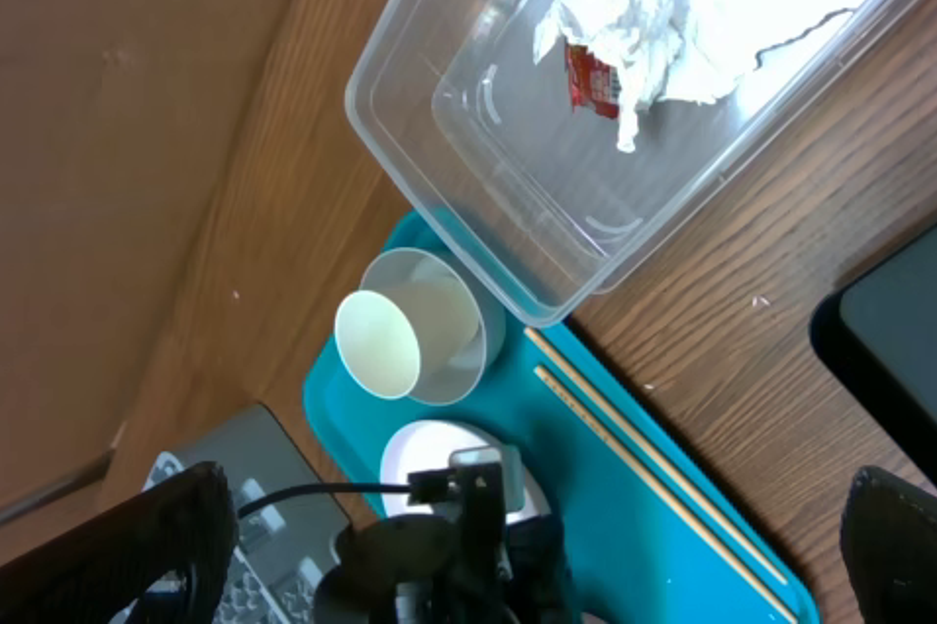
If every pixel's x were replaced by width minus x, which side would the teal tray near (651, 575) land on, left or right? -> left
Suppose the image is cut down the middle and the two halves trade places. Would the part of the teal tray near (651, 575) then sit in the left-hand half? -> yes
